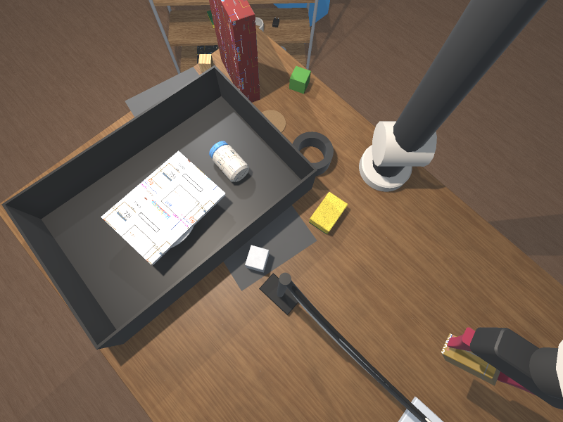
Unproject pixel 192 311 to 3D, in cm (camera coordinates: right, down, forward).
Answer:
(-21.5, 24.2, 77.3)

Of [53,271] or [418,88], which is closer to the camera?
[418,88]

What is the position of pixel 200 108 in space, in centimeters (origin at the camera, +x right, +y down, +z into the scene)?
(-23.6, -29.9, 93.6)

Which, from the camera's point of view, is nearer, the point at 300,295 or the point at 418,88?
the point at 300,295

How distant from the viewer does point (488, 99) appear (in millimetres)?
2106

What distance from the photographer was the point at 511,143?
2.009 m

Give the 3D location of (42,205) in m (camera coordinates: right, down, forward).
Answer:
(-0.595, -0.015, 0.796)

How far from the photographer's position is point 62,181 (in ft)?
2.565

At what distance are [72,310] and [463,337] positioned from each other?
0.707m

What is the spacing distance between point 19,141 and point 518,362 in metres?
2.500

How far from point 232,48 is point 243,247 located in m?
0.493

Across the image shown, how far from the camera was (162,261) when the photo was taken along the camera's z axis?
0.804m

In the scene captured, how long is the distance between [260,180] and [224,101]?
27.6 cm

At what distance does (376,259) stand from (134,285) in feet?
2.002

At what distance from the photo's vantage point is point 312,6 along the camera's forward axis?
2102mm

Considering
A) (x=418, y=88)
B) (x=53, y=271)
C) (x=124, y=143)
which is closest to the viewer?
(x=418, y=88)

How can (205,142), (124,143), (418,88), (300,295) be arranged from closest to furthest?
1. (300,295)
2. (418,88)
3. (124,143)
4. (205,142)

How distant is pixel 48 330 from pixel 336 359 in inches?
62.73

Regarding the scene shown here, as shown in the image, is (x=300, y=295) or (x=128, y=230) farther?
(x=128, y=230)

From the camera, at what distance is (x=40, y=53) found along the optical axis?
2.134 meters

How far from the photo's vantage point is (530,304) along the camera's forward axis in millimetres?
796

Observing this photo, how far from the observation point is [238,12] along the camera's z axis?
0.685 metres

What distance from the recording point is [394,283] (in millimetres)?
804
